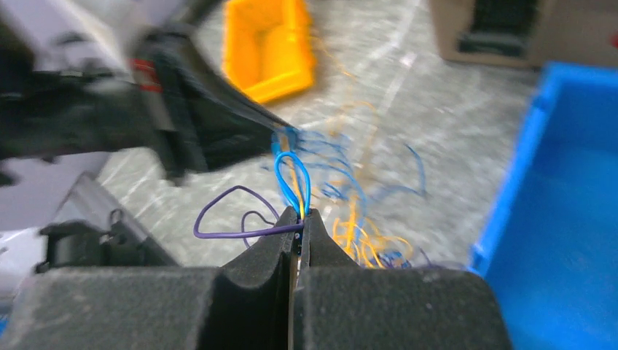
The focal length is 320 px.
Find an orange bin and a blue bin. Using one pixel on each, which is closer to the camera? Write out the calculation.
Orange bin: pixel (269, 60), depth ≈ 54.8 cm
Blue bin: pixel (546, 248), depth ≈ 30.4 cm
Compare the depths: 30.4 < 54.8
Answer: blue bin
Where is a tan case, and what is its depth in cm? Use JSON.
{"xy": [573, 36], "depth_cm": 29.1}
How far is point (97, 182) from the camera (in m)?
0.651
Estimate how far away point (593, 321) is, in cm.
27.3
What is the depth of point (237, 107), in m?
0.231
